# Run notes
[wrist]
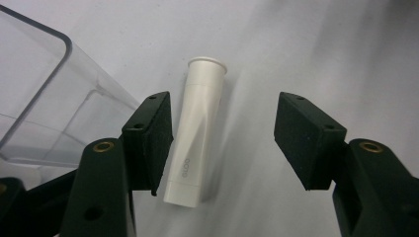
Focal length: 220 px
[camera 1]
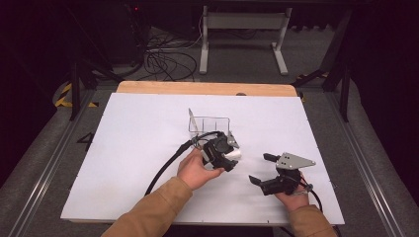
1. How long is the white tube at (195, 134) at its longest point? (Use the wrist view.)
8.9 centimeters.
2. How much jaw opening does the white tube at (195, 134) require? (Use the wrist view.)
1.9 centimeters.
